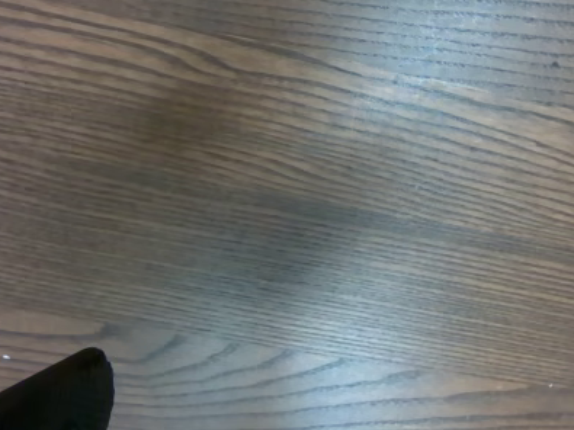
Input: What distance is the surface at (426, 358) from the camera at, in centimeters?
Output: Roughly 27.2 cm.
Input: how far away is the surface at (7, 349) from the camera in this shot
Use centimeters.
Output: Roughly 28.6 cm.
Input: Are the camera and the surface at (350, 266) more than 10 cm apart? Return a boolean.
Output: True
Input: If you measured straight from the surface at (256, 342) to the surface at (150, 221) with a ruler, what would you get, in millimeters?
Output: Roughly 89 mm.
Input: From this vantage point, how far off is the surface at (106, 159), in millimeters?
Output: Roughly 249 mm.
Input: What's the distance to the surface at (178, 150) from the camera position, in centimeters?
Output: Roughly 24.5 cm.
